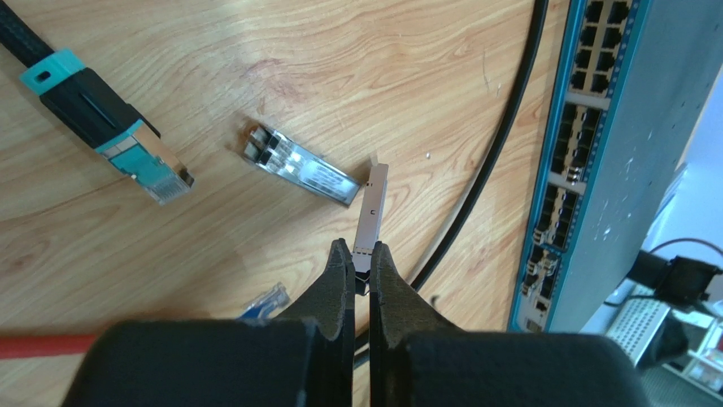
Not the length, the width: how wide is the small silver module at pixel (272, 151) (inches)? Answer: About 0.5 inches, judging by the image.
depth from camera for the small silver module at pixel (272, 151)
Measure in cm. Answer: It's 12.8 centimetres away.
